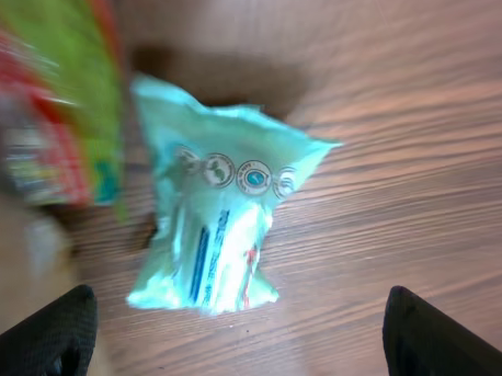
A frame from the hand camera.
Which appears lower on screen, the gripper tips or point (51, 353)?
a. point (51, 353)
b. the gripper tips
a. point (51, 353)
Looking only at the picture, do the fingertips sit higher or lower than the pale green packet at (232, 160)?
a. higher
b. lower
b. lower
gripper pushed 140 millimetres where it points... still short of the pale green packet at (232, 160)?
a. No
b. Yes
a. No
